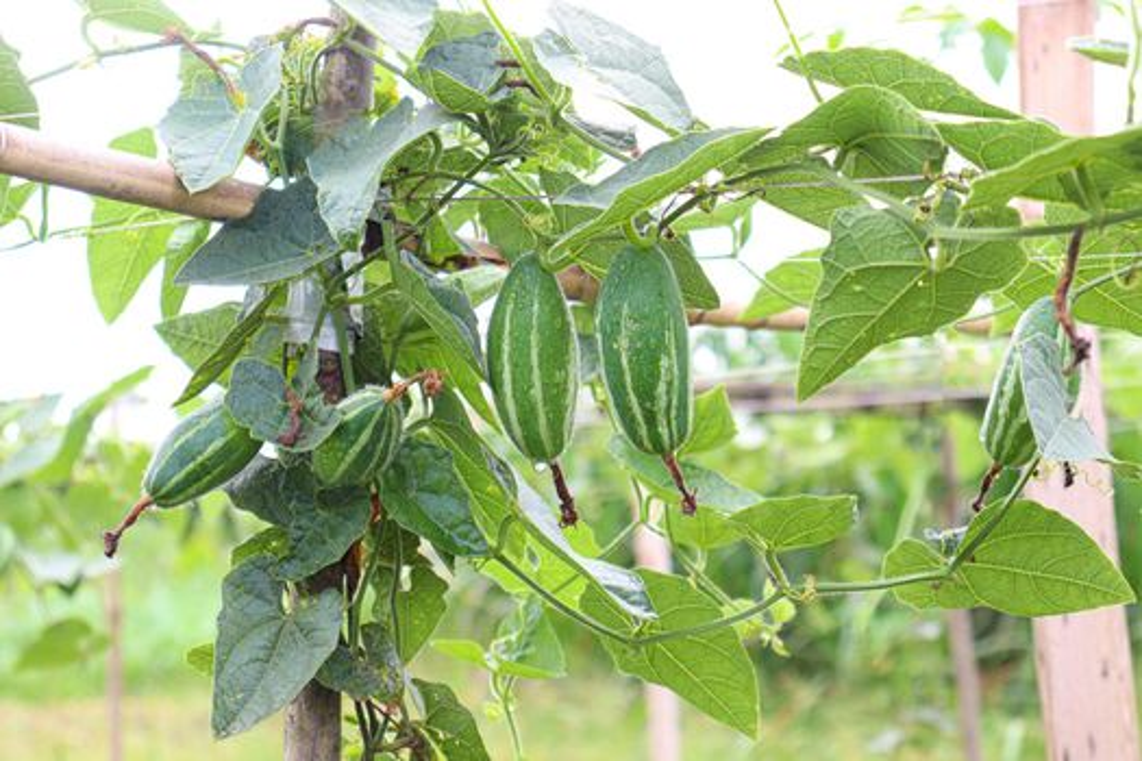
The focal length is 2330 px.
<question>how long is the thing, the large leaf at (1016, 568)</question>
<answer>Approximately 8.6 centimetres.</answer>
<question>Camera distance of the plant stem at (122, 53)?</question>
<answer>Approximately 88.2 centimetres.</answer>
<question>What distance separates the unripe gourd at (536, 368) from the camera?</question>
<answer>Approximately 76.5 centimetres.</answer>
